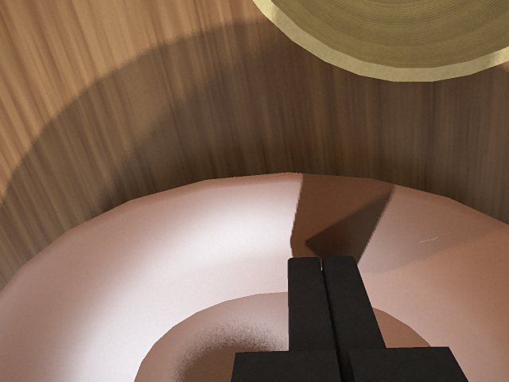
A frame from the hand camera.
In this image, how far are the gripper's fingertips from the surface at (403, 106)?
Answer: 6.5 centimetres
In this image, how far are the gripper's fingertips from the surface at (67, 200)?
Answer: 9.6 centimetres
